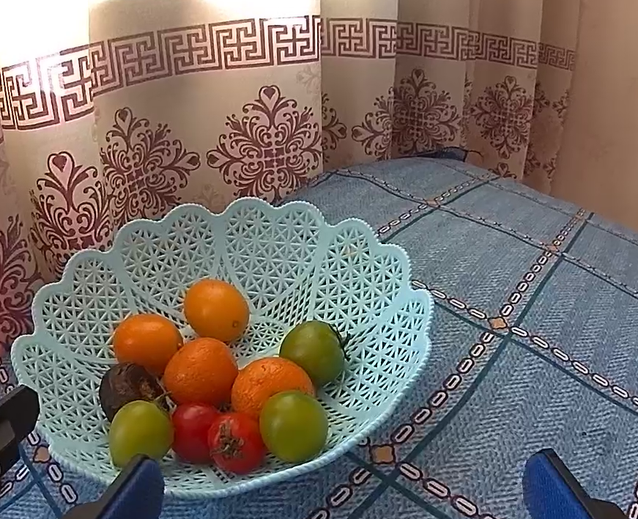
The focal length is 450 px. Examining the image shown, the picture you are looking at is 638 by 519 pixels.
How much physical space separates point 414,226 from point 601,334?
18.3cm

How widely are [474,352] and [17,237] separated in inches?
11.87

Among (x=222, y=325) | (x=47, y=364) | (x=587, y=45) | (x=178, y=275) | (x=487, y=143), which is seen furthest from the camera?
(x=587, y=45)

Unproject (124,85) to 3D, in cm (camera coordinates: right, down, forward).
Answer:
(-17.9, -16.6, 37.1)

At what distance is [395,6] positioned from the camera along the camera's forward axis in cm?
47.2

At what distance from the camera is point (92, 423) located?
0.193 meters

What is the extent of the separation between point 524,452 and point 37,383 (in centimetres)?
24.7

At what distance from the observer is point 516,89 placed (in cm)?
67.7

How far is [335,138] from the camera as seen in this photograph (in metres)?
0.554

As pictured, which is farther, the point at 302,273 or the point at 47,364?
the point at 302,273

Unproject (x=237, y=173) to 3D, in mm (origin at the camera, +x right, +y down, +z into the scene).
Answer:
(-84, -91, 461)

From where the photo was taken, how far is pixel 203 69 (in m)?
0.413

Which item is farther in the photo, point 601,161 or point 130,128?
point 601,161

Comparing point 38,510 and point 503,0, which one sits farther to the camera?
point 503,0

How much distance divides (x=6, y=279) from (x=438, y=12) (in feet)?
1.887

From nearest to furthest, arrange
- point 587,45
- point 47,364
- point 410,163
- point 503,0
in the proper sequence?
point 47,364, point 410,163, point 503,0, point 587,45

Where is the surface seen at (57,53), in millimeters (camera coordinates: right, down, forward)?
(-167, -139, 235)

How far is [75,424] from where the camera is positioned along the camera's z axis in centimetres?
18.4

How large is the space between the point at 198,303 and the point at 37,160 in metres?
0.159

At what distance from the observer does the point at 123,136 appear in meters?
0.389

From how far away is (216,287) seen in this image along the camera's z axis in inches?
10.23

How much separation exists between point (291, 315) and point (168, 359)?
8.6 cm

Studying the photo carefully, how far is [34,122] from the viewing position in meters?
0.251
